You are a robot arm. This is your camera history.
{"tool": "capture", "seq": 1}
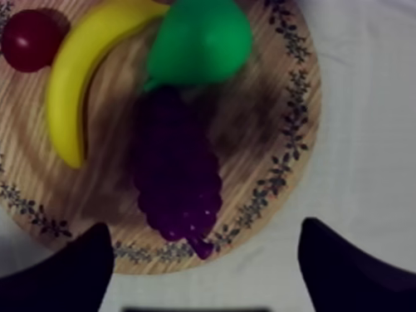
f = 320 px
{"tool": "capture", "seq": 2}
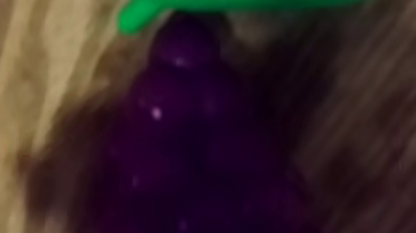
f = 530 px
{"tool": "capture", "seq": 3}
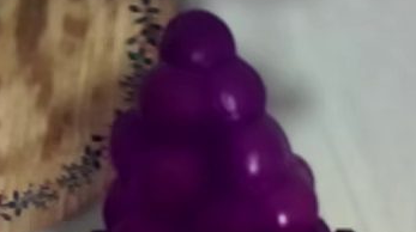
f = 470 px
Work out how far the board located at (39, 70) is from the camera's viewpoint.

30.7 centimetres

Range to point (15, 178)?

30.4 centimetres

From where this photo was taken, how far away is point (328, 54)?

33.7 centimetres

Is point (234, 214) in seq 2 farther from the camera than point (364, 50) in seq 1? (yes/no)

No

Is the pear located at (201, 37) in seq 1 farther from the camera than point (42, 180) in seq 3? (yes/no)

No

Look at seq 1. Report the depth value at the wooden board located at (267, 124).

26.1 centimetres

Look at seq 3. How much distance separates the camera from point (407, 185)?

35.6 centimetres

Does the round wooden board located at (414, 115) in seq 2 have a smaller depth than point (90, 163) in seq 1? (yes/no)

Yes

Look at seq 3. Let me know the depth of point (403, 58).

34.6 centimetres

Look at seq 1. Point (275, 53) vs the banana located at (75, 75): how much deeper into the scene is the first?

4.4 centimetres

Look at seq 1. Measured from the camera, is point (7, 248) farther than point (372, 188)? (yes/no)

No

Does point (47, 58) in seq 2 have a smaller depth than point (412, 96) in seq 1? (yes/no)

Yes

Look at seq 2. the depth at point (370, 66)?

14.4 centimetres

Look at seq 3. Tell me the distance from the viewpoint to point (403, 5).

34.2 centimetres

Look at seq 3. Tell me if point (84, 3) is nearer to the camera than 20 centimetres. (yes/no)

No

